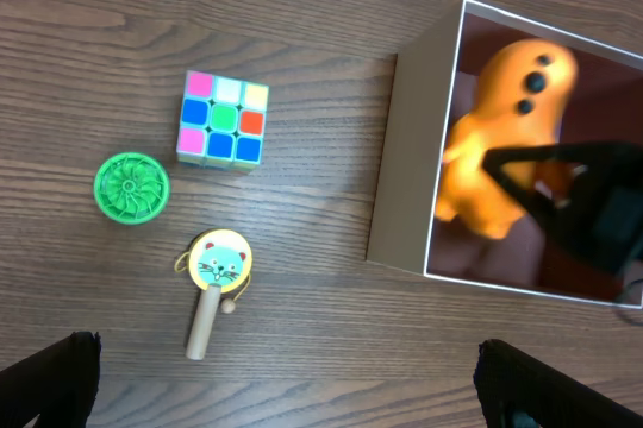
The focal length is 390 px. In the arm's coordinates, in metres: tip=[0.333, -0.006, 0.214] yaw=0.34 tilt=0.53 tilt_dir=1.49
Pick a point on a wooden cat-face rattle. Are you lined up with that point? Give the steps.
Wooden cat-face rattle: pixel (220, 259)
Where the gripper would land: (226, 264)
Offset right in the picture ≈ -0.004 m
Offset up in the picture ≈ 0.004 m
Picture right, in the arm's axes = (cos(yaw), sin(yaw)) = (cos(0.34), sin(0.34)) = (0.943, 0.333)
Picture up, in the arm's axes = (-sin(yaw), cos(yaw)) = (-0.333, 0.943)
Move = offset right * picture right + offset up * picture up = -0.004 * (0.943, 0.333) + 0.004 * (-0.333, 0.943) = (-0.005, 0.002) m
Target = tip + move = (0.333, -0.006) + (-0.005, 0.002) = (0.328, -0.004) m
Length of the move = sqrt((-0.005)^2 + 0.002^2) = 0.005 m
Lined up (within 0.02 m)? 0.005 < 0.02, so yes
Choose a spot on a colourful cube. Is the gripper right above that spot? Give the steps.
Colourful cube: pixel (223, 117)
Where the gripper would land: (226, 264)
Offset right in the picture ≈ -0.006 m
Offset up in the picture ≈ 0.103 m
Picture right, in the arm's axes = (cos(yaw), sin(yaw)) = (cos(0.34), sin(0.34)) = (0.943, 0.333)
Picture up, in the arm's axes = (-sin(yaw), cos(yaw)) = (-0.333, 0.943)
Move = offset right * picture right + offset up * picture up = -0.006 * (0.943, 0.333) + 0.103 * (-0.333, 0.943) = (-0.040, 0.095) m
Target = tip + move = (0.333, -0.006) + (-0.040, 0.095) = (0.293, 0.089) m
Length of the move = sqrt((-0.040)^2 + 0.095^2) = 0.103 m
Lined up (within 0.02 m)? 0.103 >= 0.02, so no
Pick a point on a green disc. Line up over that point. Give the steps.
Green disc: pixel (130, 177)
Where the gripper would land: (226, 264)
Offset right in the picture ≈ -0.069 m
Offset up in the picture ≈ 0.064 m
Picture right, in the arm's axes = (cos(yaw), sin(yaw)) = (cos(0.34), sin(0.34)) = (0.943, 0.333)
Picture up, in the arm's axes = (-sin(yaw), cos(yaw)) = (-0.333, 0.943)
Move = offset right * picture right + offset up * picture up = -0.069 * (0.943, 0.333) + 0.064 * (-0.333, 0.943) = (-0.086, 0.037) m
Target = tip + move = (0.333, -0.006) + (-0.086, 0.037) = (0.247, 0.031) m
Length of the move = sqrt((-0.086)^2 + 0.037^2) = 0.094 m
Lined up already (within 0.02 m)? 0.094 >= 0.02, so no
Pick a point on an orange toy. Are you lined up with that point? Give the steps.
Orange toy: pixel (528, 77)
Where the gripper would land: (226, 264)
Offset right in the picture ≈ 0.195 m
Offset up in the picture ≈ 0.132 m
Picture right, in the arm's axes = (cos(yaw), sin(yaw)) = (cos(0.34), sin(0.34)) = (0.943, 0.333)
Picture up, in the arm's axes = (-sin(yaw), cos(yaw)) = (-0.333, 0.943)
Move = offset right * picture right + offset up * picture up = 0.195 * (0.943, 0.333) + 0.132 * (-0.333, 0.943) = (0.140, 0.189) m
Target = tip + move = (0.333, -0.006) + (0.140, 0.189) = (0.473, 0.183) m
Length of the move = sqrt(0.140^2 + 0.189^2) = 0.235 m
Lined up (within 0.02 m)? 0.235 >= 0.02, so no
